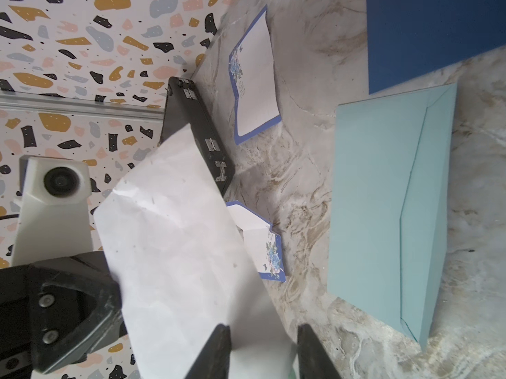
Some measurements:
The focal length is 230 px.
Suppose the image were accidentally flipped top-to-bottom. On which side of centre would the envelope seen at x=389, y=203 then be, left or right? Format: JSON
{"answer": "right"}

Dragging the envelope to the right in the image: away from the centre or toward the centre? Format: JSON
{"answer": "away from the centre"}

